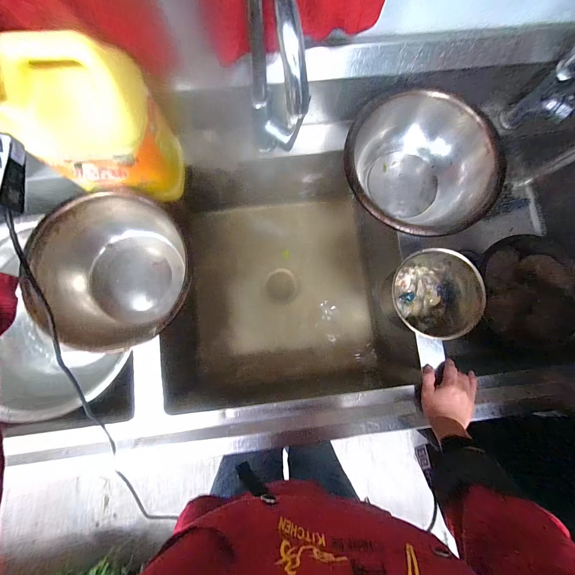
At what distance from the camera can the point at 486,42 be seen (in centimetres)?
50.4

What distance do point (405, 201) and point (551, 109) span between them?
0.34 meters

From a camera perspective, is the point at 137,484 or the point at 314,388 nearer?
the point at 137,484

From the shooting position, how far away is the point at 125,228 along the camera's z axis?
0.54 metres

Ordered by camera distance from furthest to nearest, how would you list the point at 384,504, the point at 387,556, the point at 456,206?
1. the point at 384,504
2. the point at 456,206
3. the point at 387,556

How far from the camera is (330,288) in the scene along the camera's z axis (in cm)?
81.4

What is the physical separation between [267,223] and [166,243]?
32.4 cm

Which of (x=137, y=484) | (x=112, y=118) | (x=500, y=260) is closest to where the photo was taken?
(x=112, y=118)

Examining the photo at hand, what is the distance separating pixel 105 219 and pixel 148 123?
7.95 inches

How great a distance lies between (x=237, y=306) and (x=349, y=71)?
0.61 m

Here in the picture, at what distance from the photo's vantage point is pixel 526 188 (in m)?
0.90

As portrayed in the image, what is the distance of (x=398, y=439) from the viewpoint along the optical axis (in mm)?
1302

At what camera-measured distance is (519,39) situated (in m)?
0.51

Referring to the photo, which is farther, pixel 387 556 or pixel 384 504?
pixel 384 504

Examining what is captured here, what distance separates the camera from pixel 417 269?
1.903ft

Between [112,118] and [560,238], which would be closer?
[112,118]

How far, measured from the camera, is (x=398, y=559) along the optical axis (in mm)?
204

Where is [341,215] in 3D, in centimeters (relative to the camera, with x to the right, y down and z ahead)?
(15.5, -20.7, 80.6)

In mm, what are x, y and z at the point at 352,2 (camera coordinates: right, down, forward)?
(88, -387, 380)

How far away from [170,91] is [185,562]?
0.63 m

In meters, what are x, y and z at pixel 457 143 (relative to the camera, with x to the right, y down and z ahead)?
(0.332, -0.281, 0.545)

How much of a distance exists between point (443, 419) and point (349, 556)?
384 millimetres

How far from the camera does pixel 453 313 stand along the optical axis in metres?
0.56
